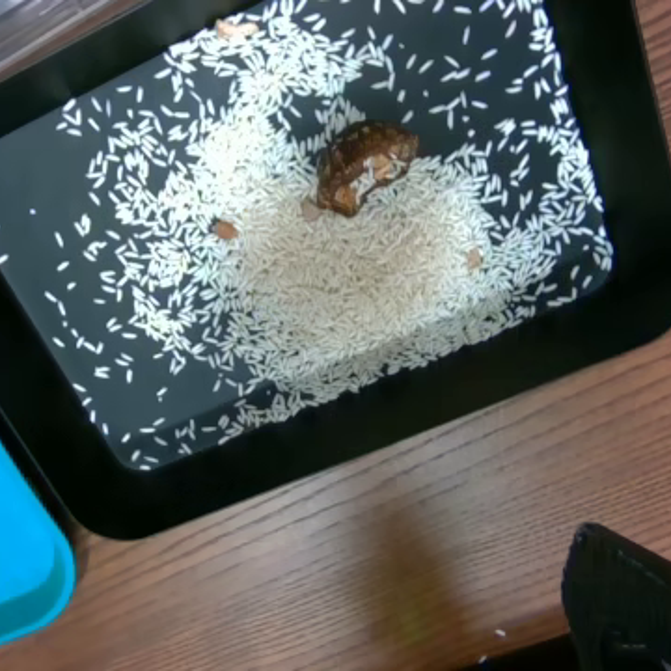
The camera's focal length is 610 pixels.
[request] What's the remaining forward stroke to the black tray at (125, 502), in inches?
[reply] About 6.1in
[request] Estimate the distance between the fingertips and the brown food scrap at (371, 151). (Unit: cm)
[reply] About 17.3cm
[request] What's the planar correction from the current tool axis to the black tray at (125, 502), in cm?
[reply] Left 7.1cm, down 12.1cm
